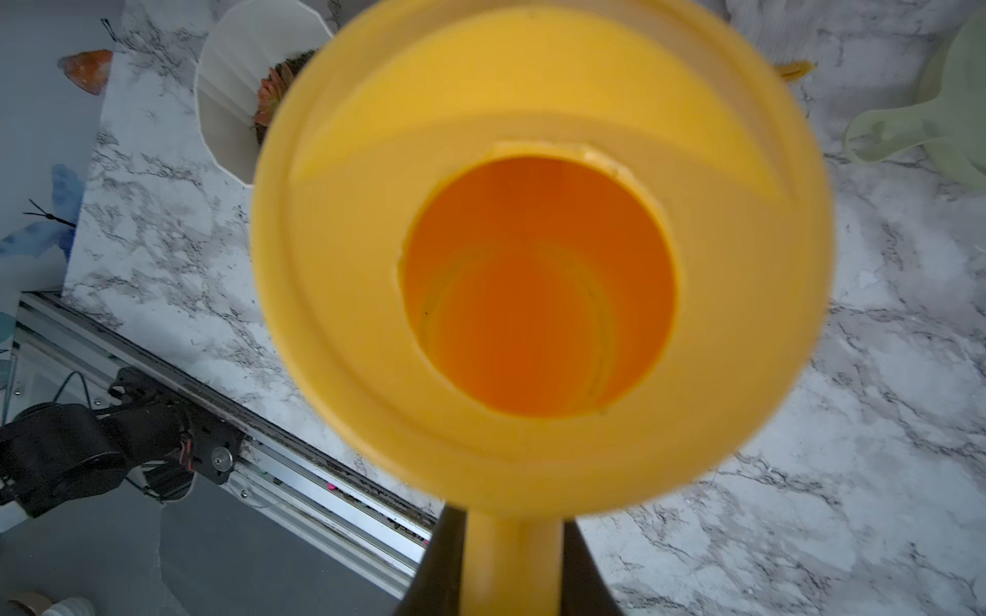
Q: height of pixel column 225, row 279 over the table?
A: Its height is 0.0 cm.
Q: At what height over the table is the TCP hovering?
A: I'd estimate 26.9 cm.
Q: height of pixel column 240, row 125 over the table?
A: It's 10.5 cm up.
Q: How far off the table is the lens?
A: The camera is at 36.0 cm.
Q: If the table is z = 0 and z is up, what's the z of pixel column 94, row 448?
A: Its height is 10.6 cm.
